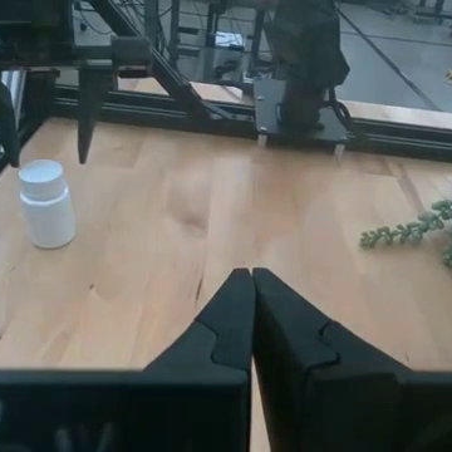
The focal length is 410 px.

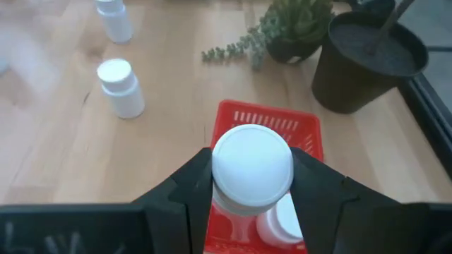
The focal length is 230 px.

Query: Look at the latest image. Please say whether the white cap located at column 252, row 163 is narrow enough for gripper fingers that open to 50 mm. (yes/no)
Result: Yes.
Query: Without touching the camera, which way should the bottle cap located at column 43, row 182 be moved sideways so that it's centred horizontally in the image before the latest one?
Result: Right.
